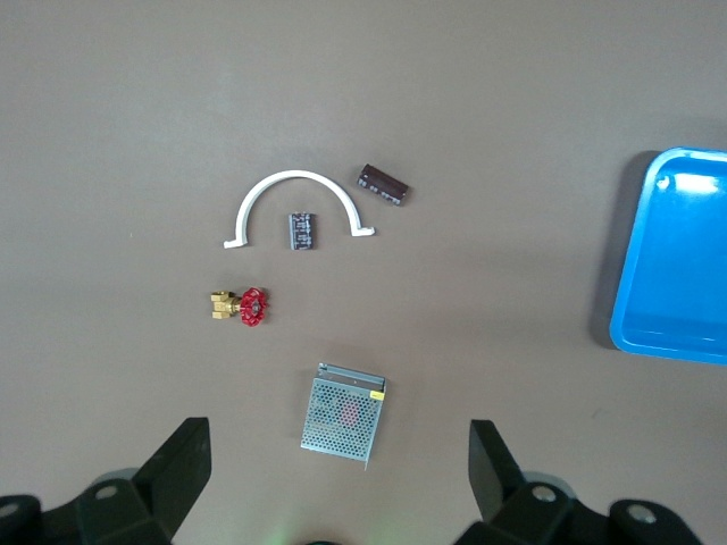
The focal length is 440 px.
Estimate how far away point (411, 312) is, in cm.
61.3
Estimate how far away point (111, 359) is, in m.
0.653
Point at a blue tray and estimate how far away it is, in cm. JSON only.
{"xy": [670, 311], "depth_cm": 58.7}
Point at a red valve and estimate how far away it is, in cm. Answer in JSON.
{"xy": [253, 303], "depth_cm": 59.2}
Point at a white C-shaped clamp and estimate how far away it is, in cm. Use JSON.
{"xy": [241, 226], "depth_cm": 58.1}
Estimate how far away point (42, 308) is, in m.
0.643
